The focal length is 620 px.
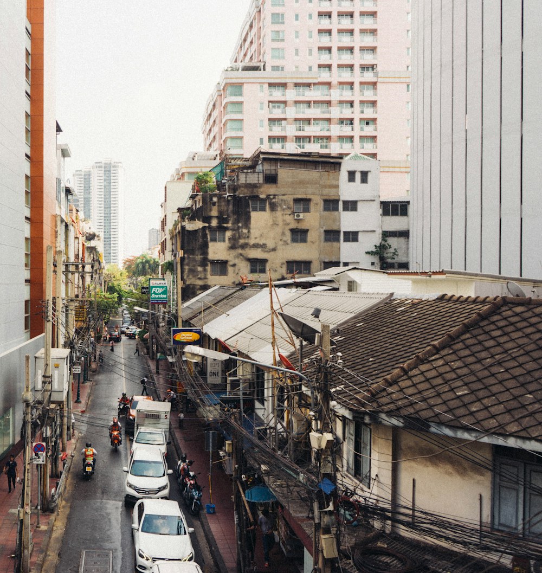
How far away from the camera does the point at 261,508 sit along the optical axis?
21.8 metres

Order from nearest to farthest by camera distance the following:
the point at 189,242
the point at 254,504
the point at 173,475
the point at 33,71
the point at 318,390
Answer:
1. the point at 318,390
2. the point at 254,504
3. the point at 173,475
4. the point at 33,71
5. the point at 189,242

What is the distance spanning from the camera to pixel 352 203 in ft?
180

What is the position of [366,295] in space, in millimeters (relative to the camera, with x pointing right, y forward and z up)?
(3486, 22688, -318)

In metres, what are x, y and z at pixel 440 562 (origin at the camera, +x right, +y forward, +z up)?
(3.11, 11.35, -5.07)

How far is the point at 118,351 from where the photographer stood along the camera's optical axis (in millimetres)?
71750

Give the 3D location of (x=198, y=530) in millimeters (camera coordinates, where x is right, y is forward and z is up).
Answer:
(-2716, 23062, -9087)

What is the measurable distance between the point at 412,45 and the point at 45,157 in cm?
3031

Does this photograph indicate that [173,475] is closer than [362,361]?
No

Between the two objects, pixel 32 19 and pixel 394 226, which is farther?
pixel 394 226

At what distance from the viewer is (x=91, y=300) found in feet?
179

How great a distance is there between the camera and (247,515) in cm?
2198

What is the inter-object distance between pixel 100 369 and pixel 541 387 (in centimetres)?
5535

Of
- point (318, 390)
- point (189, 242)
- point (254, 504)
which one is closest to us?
point (318, 390)

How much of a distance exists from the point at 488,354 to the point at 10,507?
1983cm

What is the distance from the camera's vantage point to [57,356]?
2788 cm

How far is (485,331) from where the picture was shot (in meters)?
13.6

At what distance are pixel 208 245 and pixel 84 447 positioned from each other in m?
23.4

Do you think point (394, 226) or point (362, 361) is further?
point (394, 226)

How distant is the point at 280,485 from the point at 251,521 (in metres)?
3.76

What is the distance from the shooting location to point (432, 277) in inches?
1017

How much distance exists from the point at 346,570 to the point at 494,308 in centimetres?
656

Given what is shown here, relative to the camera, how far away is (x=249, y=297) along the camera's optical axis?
36.2 meters
